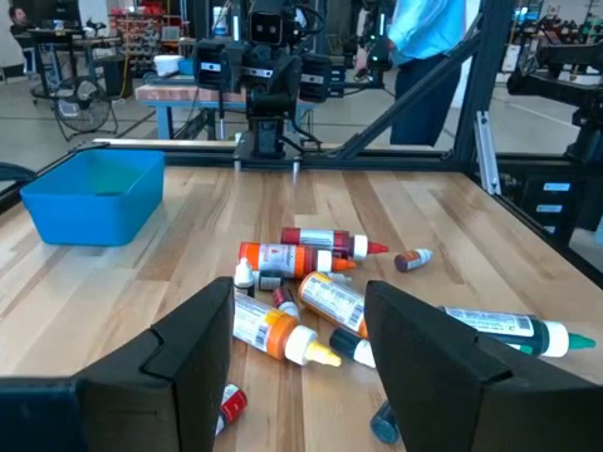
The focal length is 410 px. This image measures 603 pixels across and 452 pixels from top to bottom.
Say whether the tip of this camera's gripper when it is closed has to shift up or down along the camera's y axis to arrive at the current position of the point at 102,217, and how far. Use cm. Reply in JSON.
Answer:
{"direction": "up", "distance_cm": 2.9}

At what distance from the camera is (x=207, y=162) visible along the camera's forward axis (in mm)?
753

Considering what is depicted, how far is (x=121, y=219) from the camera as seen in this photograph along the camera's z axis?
45.4 cm

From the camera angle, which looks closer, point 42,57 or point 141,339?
point 141,339

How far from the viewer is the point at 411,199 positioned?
62.5 centimetres

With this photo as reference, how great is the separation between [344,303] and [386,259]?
0.472ft

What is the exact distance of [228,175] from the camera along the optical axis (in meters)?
0.702

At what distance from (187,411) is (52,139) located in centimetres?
407.5

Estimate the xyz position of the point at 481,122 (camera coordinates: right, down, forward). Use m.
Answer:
(0.298, -0.172, 0.698)

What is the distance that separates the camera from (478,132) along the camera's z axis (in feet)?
2.299

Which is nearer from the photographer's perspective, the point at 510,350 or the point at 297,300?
the point at 510,350

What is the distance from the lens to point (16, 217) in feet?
1.723

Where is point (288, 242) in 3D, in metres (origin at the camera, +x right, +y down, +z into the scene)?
(-0.015, 0.018, 0.433)

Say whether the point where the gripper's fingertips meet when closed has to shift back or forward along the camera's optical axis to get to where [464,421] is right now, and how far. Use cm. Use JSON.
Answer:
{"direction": "back", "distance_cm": 4.3}

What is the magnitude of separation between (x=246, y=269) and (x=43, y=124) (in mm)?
4439

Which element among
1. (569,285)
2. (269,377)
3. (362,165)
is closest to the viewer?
(269,377)

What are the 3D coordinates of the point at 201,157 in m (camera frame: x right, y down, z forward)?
(-0.187, -0.127, 0.747)

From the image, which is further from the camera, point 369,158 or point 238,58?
point 369,158

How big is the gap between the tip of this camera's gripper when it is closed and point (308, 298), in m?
0.250

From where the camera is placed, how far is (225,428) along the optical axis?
26.1 centimetres

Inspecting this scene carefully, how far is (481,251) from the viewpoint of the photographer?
0.483 metres

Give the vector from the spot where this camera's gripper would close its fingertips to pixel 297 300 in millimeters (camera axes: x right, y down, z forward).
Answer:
(-7, 51, 278)

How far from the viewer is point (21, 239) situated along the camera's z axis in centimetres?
47.3

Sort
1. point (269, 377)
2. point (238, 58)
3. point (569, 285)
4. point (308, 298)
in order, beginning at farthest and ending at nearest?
point (238, 58) → point (569, 285) → point (308, 298) → point (269, 377)

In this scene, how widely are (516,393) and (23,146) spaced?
13.267 ft

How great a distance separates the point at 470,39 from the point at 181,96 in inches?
49.27

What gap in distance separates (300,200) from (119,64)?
4.388 m
